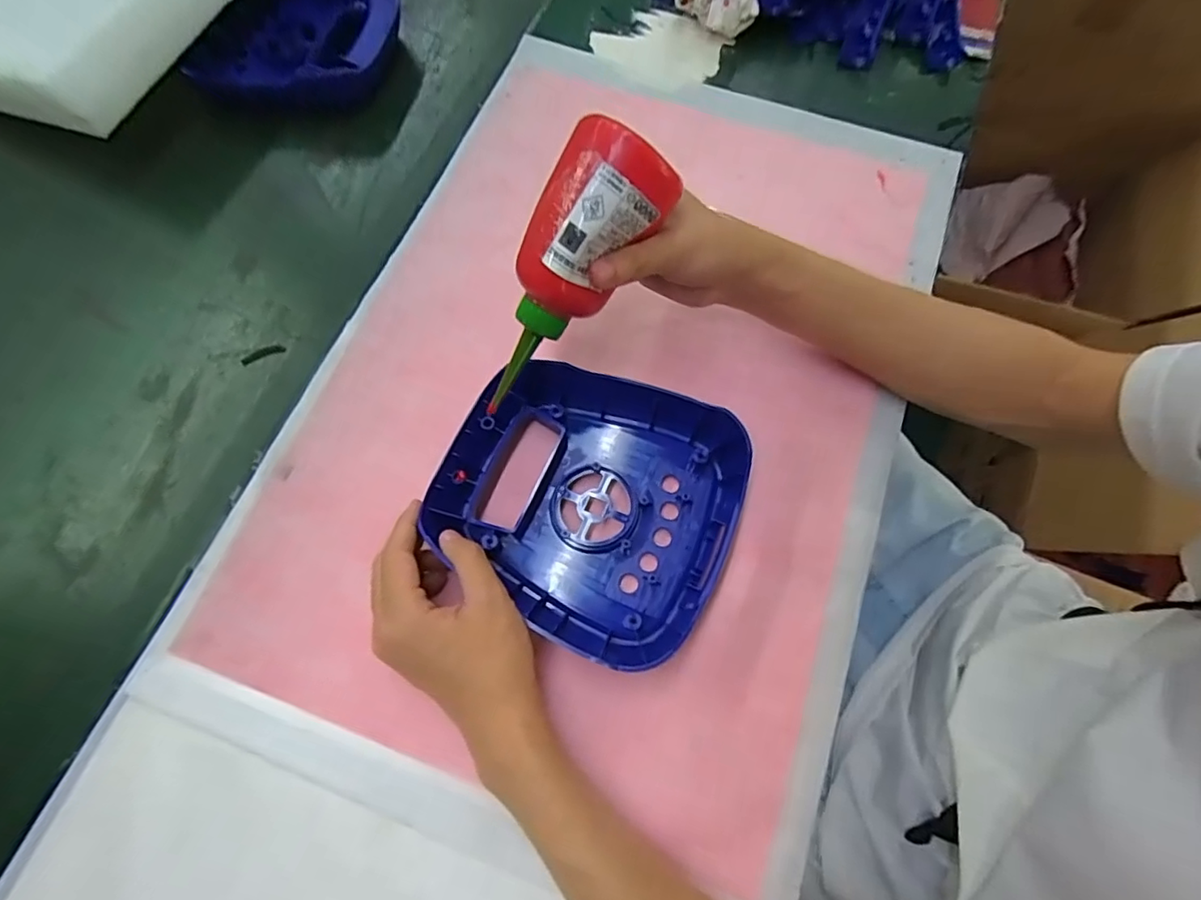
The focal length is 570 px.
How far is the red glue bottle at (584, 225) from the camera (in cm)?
32.1
